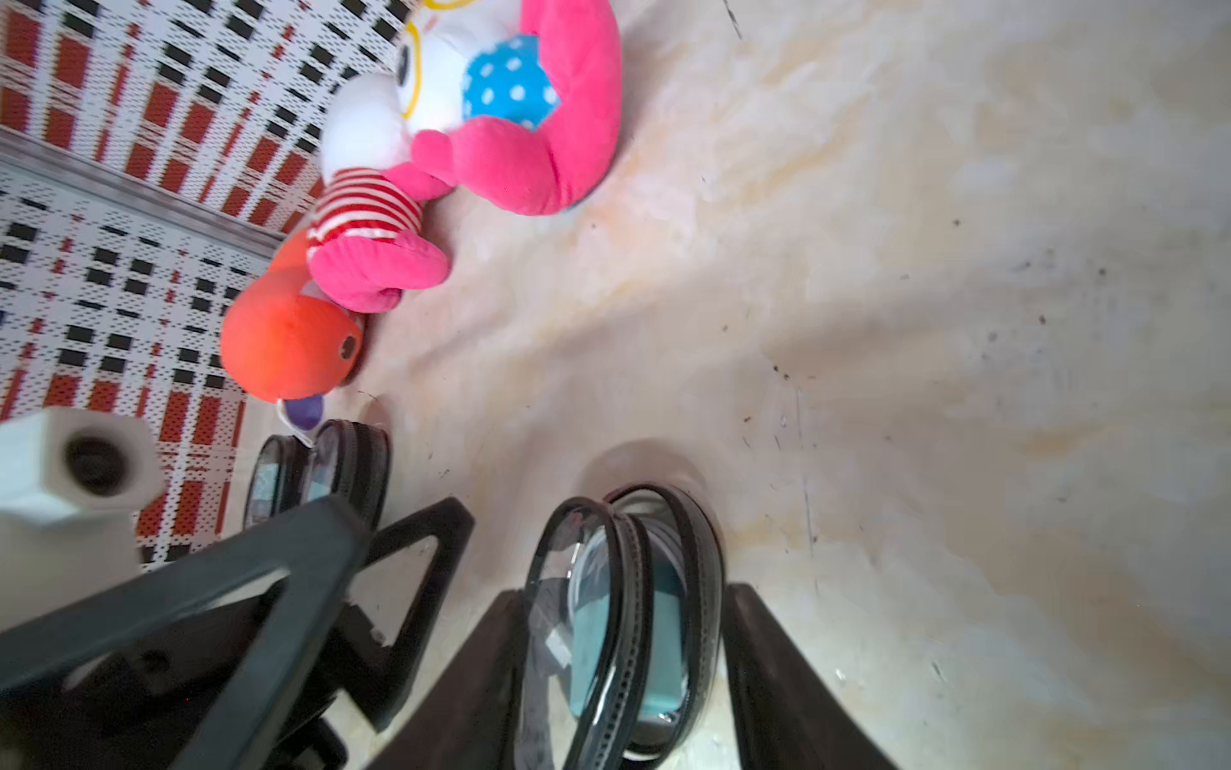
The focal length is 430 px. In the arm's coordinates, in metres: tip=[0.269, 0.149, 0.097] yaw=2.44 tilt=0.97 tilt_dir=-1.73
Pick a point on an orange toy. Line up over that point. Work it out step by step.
Orange toy: pixel (292, 341)
Where the gripper would land: (766, 587)
Gap right in the picture ≈ -0.340 m
Gap up in the picture ≈ 0.151 m
Picture right, in the arm's axes = (cos(yaw), sin(yaw)) = (cos(2.44), sin(2.44)) = (-0.764, 0.645)
Picture up, in the arm's axes = (-sin(yaw), cos(yaw)) = (-0.645, -0.764)
Move = gap right * picture right + gap up * picture up = -0.340 * (-0.764, 0.645) + 0.151 * (-0.645, -0.764) = (0.162, -0.335) m
Target = tip + move = (0.269, 0.149) + (0.162, -0.335) = (0.431, -0.186) m
Length of the move = sqrt(0.162^2 + (-0.335)^2) = 0.372 m
Lined up before the move (within 0.02 m)? 0.372 >= 0.02, so no
